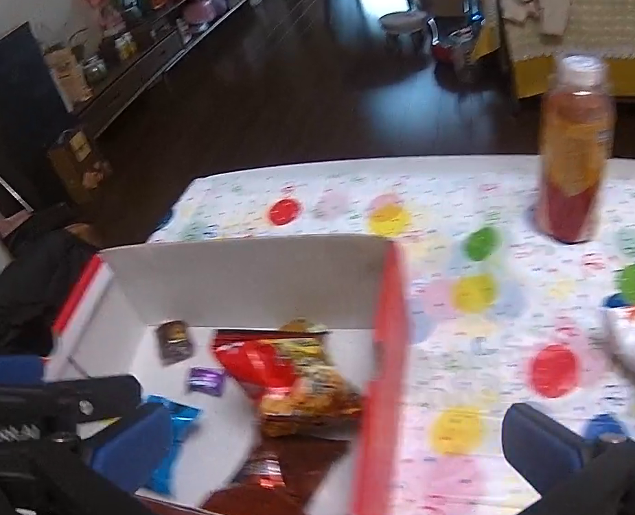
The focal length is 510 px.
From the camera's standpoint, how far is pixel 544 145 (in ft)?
1.42

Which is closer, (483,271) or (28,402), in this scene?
(28,402)

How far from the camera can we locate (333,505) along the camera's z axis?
0.34 m

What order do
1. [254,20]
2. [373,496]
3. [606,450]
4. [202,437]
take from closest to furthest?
1. [606,450]
2. [373,496]
3. [202,437]
4. [254,20]

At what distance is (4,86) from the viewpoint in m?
1.84

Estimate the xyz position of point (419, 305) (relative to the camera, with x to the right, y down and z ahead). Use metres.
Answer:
(0.093, 0.044, 0.461)

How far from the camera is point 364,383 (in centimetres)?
41.4

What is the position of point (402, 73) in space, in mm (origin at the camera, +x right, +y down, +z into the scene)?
(431, -958, 2514)

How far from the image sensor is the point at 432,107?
2.19 meters

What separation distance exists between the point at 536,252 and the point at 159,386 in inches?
15.27

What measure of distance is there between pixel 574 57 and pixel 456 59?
2.08m

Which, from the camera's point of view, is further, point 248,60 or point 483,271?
point 248,60

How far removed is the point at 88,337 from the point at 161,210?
5.583 ft

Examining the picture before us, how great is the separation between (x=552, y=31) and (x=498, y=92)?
1.860ft

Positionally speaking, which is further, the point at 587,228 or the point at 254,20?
the point at 254,20

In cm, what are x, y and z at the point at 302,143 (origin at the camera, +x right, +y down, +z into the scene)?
(-6.7, -49.2, 217.8)

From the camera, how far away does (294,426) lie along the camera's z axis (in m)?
0.34

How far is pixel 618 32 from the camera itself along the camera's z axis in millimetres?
1526

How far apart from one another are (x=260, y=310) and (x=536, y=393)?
0.25 m

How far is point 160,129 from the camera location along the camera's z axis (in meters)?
2.65

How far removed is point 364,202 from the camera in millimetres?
587

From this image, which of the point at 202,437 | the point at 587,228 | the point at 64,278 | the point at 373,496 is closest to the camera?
the point at 373,496

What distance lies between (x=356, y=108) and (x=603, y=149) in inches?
79.11
